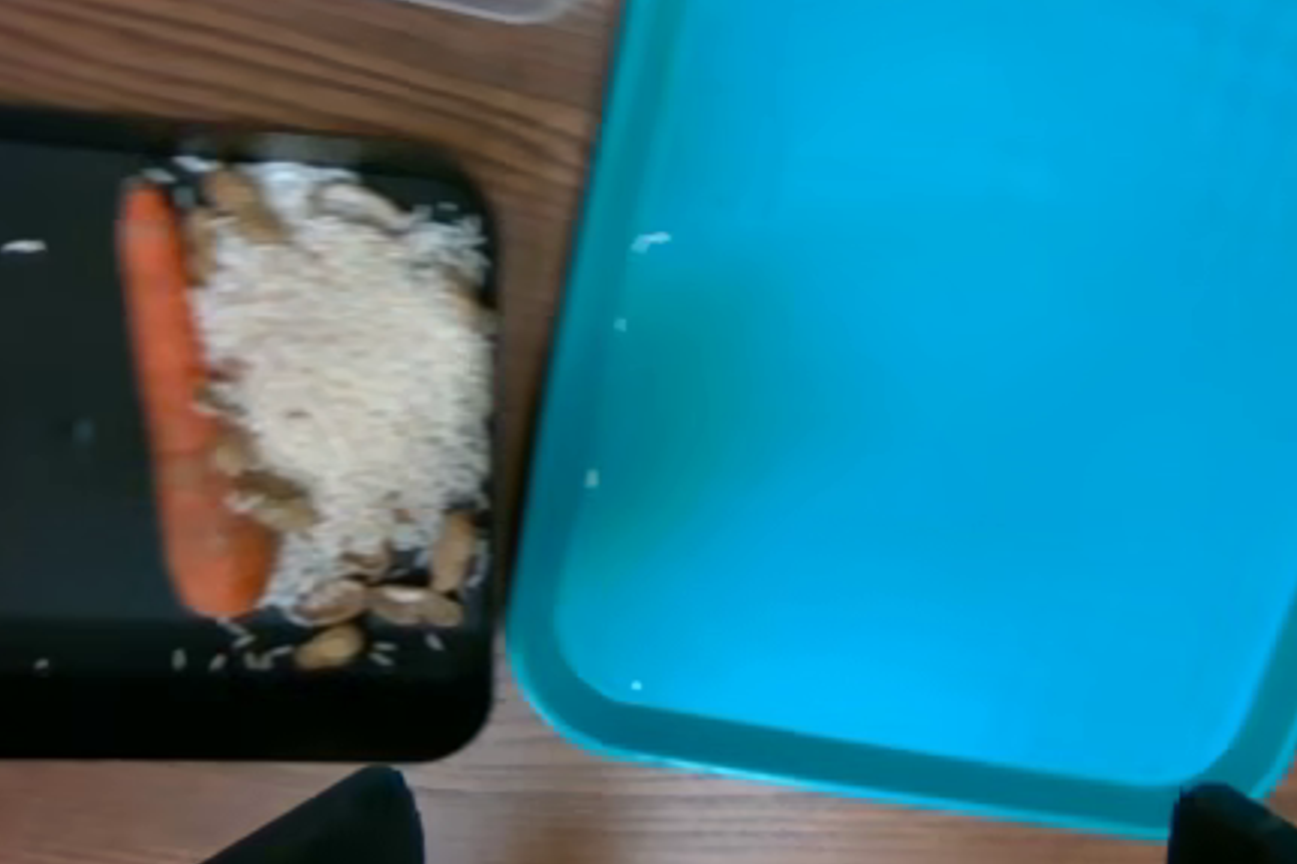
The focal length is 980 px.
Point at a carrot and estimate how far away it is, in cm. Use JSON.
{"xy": [224, 549], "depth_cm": 28.8}
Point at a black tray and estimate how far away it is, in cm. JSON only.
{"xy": [16, 624], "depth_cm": 31.3}
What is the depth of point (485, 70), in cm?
29.0
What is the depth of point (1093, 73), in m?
0.313
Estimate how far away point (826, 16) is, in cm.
29.7
